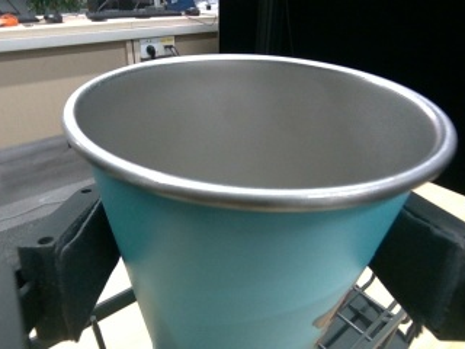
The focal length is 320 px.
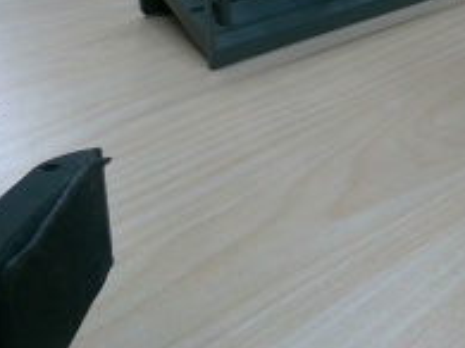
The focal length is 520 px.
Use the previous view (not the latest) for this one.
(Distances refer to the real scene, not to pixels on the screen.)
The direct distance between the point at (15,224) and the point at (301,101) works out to 5.2 feet.
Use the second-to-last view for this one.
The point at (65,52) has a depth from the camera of 4.0 feet.
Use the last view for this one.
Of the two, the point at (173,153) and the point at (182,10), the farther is the point at (182,10).
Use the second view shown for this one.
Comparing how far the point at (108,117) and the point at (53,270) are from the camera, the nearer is the point at (53,270).
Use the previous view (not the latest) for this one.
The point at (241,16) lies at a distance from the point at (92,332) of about 4.0 feet.
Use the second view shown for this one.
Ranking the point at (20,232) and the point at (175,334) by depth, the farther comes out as the point at (175,334).
